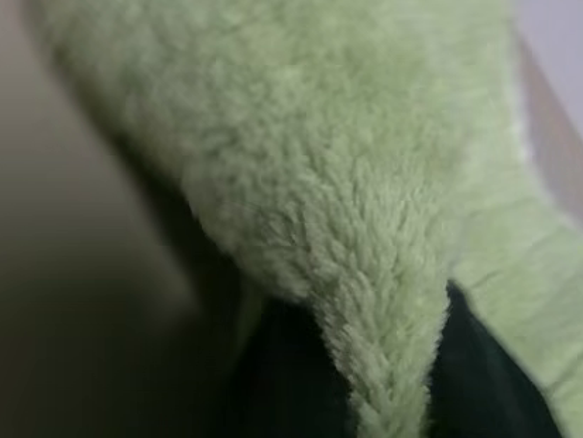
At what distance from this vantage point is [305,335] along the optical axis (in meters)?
0.06

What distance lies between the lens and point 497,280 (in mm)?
117

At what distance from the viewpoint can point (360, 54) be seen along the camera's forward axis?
0.244 feet

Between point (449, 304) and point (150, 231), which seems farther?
point (150, 231)

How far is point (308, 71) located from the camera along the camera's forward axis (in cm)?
7.0

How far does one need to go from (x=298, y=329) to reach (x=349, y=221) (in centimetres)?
1.4

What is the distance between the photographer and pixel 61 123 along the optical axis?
8.2 cm

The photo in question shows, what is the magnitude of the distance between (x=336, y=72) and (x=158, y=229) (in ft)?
0.12

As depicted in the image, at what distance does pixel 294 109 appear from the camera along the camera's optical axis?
0.222 feet

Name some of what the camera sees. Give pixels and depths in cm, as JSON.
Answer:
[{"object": "green cloth", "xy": [321, 139], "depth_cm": 6.6}]

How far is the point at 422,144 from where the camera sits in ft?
0.24

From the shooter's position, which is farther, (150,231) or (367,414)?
(150,231)

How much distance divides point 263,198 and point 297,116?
11 millimetres

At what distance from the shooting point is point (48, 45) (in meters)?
0.08

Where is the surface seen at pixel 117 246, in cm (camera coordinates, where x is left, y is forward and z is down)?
(2.6, 8.3, 0.4)

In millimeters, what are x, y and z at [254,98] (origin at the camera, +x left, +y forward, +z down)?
(4, 69, -15)
